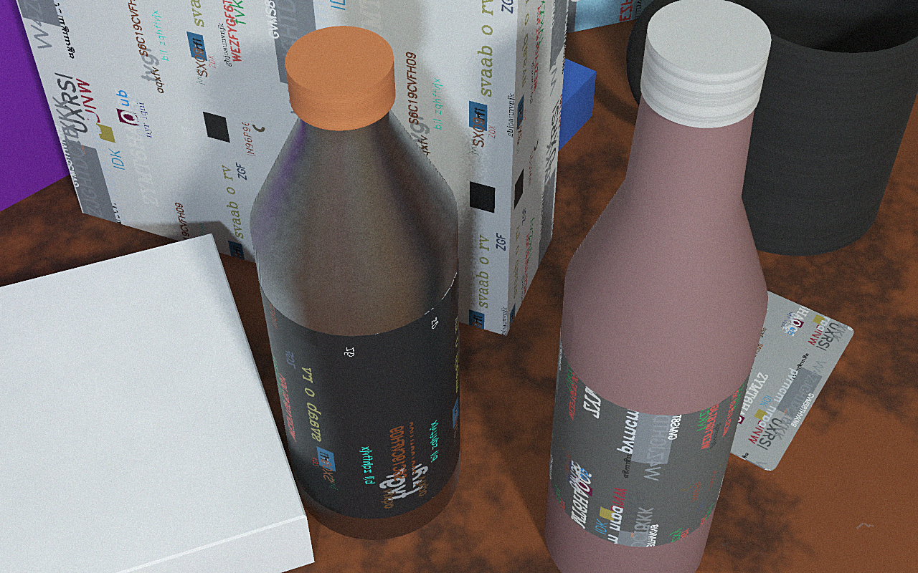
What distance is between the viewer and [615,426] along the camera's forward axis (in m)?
0.395

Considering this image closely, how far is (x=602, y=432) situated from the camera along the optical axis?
15.79 inches

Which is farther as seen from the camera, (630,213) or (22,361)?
(22,361)

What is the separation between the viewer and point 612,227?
0.363 metres

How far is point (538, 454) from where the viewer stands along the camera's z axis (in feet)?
1.688

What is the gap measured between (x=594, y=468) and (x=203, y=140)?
0.731 ft

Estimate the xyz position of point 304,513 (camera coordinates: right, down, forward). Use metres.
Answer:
(-0.054, 0.080, 0.459)

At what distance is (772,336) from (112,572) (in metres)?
0.283

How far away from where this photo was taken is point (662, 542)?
44.0 centimetres

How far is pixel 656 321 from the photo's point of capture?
362 mm

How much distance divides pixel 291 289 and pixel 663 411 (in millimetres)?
116

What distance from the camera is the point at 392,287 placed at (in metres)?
0.387

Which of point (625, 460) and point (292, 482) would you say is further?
point (292, 482)

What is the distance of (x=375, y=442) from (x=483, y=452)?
84mm

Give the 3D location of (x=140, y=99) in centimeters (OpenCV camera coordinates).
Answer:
(-12.9, -7.6, 53.1)

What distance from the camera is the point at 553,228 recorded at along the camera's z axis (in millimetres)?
597

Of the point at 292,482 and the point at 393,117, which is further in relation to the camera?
the point at 292,482
